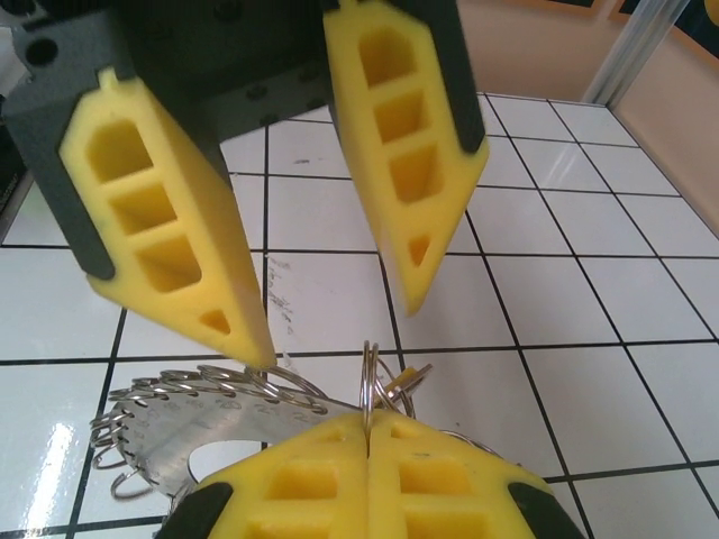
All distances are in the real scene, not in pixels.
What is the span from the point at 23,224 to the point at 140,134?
35.1 centimetres

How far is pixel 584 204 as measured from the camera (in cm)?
49.5

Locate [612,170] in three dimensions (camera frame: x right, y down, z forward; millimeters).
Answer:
(318, -131, 552)

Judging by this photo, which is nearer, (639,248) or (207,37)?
(207,37)

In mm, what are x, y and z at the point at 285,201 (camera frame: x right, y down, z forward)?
(-69, -68, 418)

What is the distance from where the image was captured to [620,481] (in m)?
0.30

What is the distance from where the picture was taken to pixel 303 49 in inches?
4.70

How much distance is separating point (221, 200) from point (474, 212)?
37.6 centimetres

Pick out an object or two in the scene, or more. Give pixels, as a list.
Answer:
- thin silver wire ring (367,377)

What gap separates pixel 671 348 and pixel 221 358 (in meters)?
0.37

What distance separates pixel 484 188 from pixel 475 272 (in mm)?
128

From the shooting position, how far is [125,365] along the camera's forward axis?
0.29m

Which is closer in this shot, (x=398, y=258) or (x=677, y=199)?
(x=398, y=258)

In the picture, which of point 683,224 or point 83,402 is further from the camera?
point 683,224

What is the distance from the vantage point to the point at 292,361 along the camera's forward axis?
1.038 feet

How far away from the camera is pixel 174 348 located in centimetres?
30.7

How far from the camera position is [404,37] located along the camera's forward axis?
8.6cm

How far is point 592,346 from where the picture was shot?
369 mm
